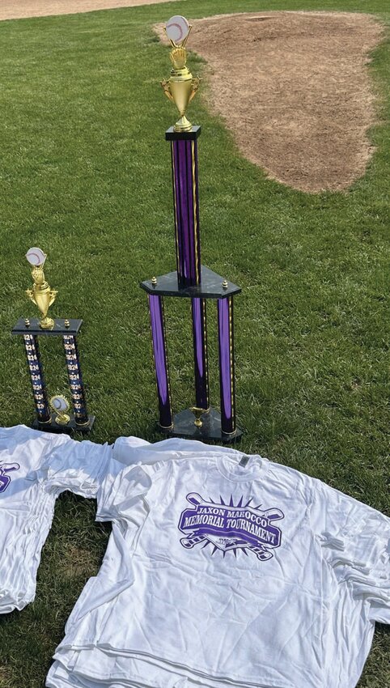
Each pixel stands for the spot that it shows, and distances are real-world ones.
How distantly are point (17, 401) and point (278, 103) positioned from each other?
7.13 meters

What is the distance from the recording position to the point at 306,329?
4.51m

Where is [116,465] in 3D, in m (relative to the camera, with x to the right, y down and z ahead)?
(-0.44, 0.68, 3.34)

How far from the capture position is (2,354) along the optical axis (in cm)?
438

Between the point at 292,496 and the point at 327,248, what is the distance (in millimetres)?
3083

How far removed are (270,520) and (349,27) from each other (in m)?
12.5

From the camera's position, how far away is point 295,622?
8.36 feet

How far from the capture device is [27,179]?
7242 mm

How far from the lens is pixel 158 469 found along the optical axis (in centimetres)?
327

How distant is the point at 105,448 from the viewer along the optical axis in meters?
3.47

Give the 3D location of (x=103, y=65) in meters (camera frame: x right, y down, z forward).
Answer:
(-1.77, -5.39, 11.49)

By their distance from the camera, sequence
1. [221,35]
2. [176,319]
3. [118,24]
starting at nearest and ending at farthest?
[176,319] → [221,35] → [118,24]

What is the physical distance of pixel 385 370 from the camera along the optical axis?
13.3ft

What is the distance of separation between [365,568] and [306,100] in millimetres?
8185

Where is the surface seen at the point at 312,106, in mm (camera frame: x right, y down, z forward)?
(1796, -3623, 9039)

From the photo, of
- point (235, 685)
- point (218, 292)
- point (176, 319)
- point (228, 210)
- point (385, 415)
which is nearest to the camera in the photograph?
point (235, 685)

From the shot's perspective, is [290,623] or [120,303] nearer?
[290,623]

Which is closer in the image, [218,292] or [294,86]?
[218,292]

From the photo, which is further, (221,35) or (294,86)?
(221,35)

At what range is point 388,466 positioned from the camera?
11.1 ft

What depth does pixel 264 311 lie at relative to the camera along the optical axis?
474cm

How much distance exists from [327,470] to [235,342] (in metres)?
1.36

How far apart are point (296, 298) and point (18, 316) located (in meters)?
2.27
